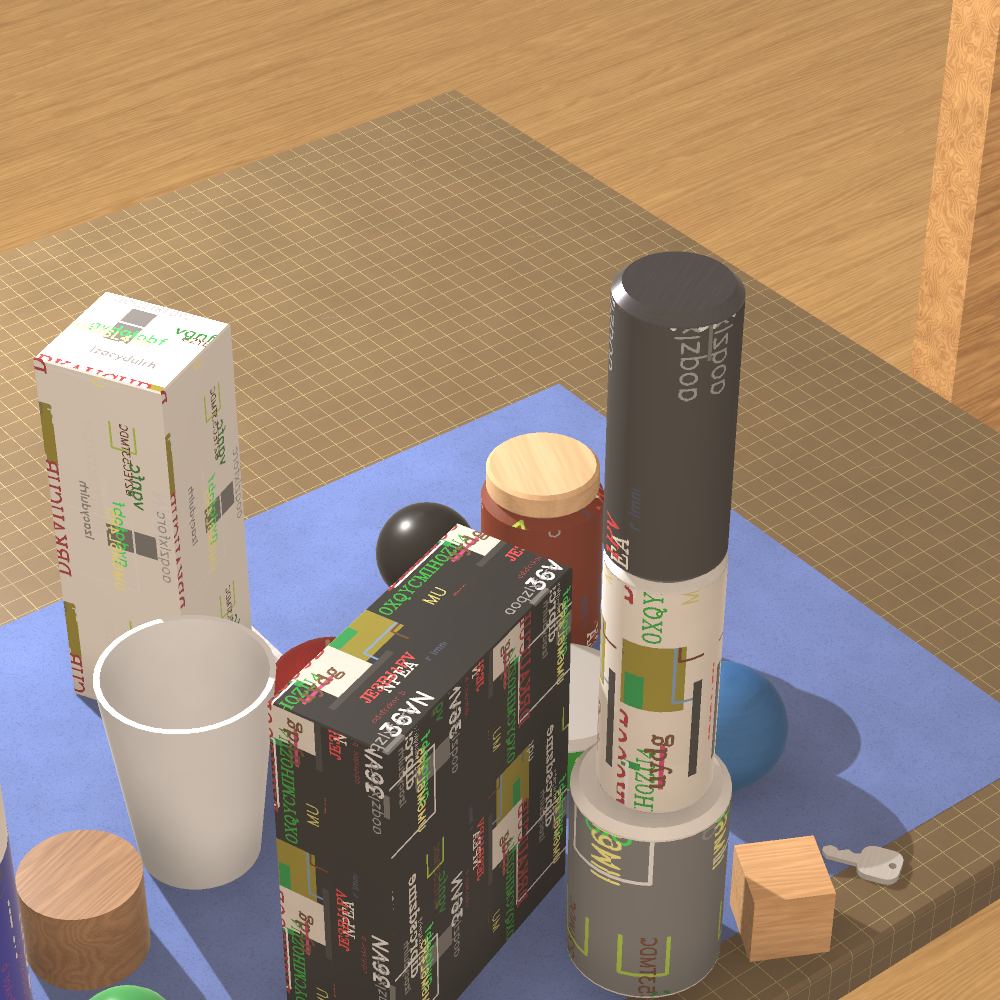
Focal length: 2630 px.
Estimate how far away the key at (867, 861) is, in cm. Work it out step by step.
Real span ≈ 4.0 cm
Edges: (822, 850), (900, 870)
Apparent span = √((900 − 822)² + (870 − 850)²) = 81 px
Distance from the camera = focal length × real span / apparent span = 2630 × 4.0 / 81 = 129.9 cm
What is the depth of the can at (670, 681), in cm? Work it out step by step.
Real span ≈ 5.2 cm
Edges: (599, 679), (719, 683)
Apparent span = √((719 − 599)² + (683 − 679)²) = 120 px
Distance from the camera = focal length × real span / apparent span = 2630 × 5.2 / 120 = 114.0 cm
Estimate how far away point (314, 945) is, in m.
1.189
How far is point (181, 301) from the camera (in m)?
1.724
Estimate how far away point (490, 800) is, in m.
1.194
